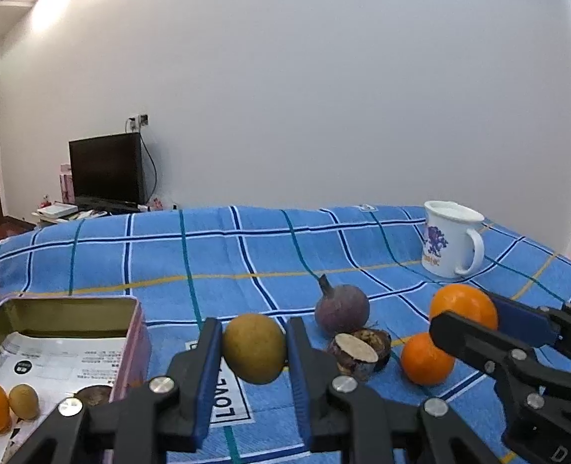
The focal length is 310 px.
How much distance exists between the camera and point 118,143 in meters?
1.613

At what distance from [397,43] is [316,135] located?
598mm

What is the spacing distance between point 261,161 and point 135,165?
76.9 centimetres

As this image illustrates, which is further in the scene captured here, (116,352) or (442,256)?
(442,256)

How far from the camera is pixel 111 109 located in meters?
1.737

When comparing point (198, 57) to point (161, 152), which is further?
point (161, 152)

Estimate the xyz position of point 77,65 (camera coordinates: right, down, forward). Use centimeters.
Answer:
(-161.1, -138.1, 175.3)

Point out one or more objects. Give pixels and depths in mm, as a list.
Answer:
- open tin [28, 307]: 204 mm
- brown oval fruit [255, 348]: 105 mm
- worktop [211, 248]: 397 mm
- cloth [445, 424]: 58 mm

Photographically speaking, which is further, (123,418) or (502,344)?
(502,344)

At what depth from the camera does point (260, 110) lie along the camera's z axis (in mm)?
1427

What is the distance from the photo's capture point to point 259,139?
1.472m

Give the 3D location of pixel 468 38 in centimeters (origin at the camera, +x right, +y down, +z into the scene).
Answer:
(84.8, -87.3, 98.1)

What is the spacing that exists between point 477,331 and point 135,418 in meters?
0.127

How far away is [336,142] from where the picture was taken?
1352 millimetres

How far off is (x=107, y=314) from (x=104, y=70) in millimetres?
2210

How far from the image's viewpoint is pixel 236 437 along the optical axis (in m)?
0.162

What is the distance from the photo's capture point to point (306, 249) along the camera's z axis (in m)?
0.435

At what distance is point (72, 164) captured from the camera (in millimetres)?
1807
